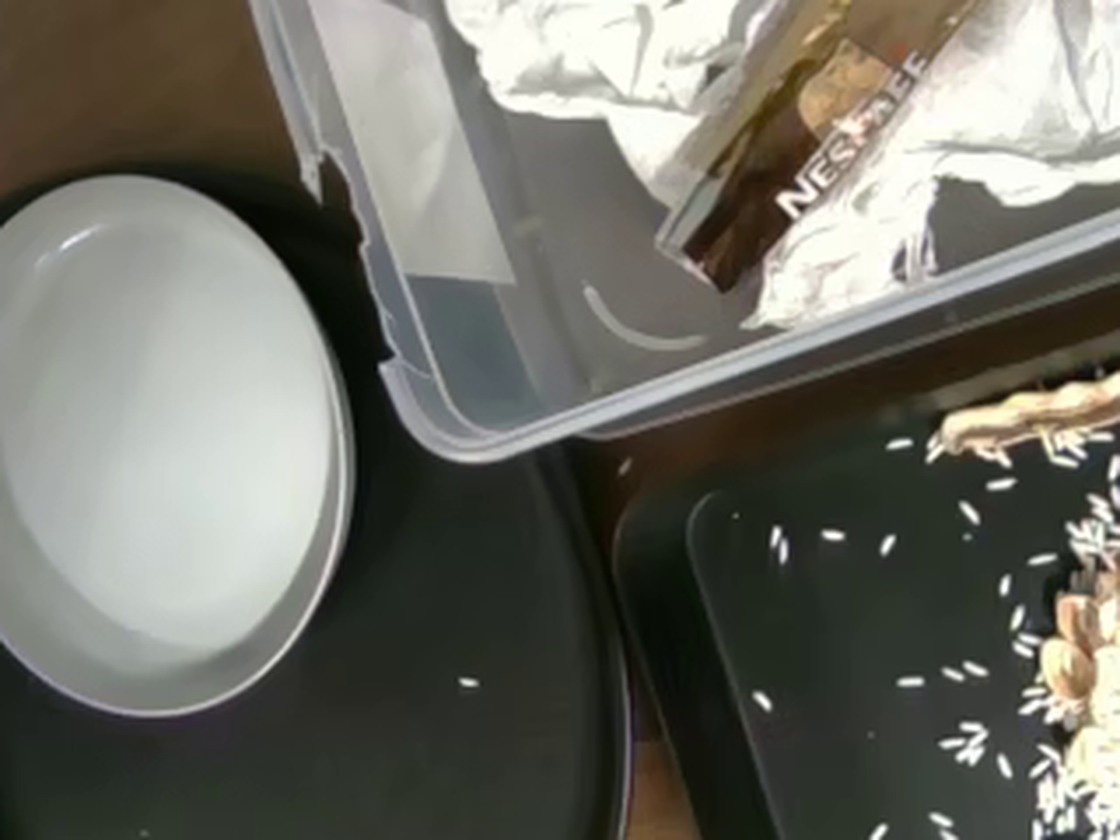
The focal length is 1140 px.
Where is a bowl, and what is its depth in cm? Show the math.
Location: (138, 421)
Edges: (140, 176), (140, 715)
Span in pixels = 715 - 176 = 539 px
Physical span ≈ 18.8 cm
Distance from the camera = focal length × physical span / span in pixels = 1140 × 18.8 / 539 = 39.8 cm
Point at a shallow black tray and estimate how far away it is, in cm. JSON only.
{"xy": [799, 631], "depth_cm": 32.3}
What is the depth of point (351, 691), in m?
0.39
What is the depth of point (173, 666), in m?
0.41
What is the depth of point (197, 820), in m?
0.42
